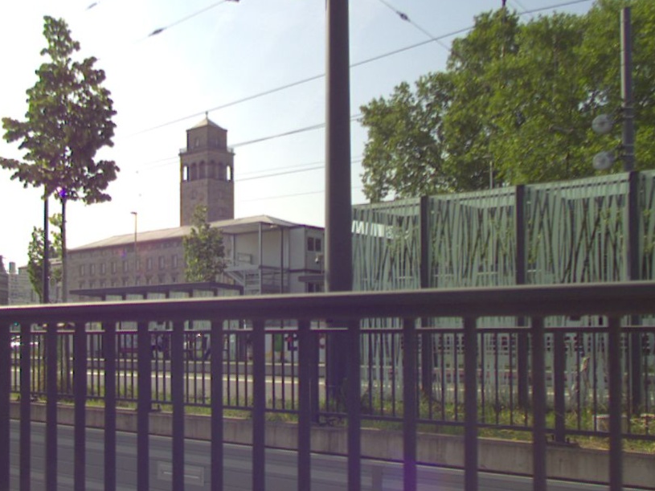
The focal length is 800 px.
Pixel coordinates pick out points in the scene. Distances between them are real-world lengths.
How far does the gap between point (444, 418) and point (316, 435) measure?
1.31 metres

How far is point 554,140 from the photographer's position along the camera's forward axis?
40412mm

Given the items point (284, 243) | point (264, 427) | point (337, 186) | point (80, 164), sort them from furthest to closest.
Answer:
point (284, 243) → point (80, 164) → point (337, 186) → point (264, 427)

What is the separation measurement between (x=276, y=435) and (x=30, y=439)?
4119 mm

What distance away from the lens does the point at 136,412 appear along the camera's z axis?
9535 mm

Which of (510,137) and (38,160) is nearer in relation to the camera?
(38,160)

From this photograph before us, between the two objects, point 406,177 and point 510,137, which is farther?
point 406,177

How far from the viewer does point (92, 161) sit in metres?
12.5

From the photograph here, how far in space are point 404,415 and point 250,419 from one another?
1732 mm

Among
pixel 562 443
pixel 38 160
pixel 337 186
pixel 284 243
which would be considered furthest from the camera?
pixel 284 243

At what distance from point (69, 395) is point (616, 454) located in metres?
7.62

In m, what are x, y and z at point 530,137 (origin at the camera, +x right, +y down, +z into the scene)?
(9.51, -4.97, 41.57)

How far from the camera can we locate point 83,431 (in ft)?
32.5

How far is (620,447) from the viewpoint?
6.91 m

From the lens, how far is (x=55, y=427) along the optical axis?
10209 mm

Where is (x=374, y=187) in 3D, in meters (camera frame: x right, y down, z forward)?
(2.96, -3.72, 55.90)

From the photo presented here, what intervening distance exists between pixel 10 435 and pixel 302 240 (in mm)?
42042

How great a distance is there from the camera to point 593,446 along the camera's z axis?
6.96 m

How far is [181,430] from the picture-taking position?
30.1 ft

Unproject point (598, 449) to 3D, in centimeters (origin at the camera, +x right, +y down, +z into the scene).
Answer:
(215, 162, 689)

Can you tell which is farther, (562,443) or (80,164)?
(80,164)

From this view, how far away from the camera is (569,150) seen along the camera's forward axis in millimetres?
43210

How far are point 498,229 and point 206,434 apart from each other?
4222 mm
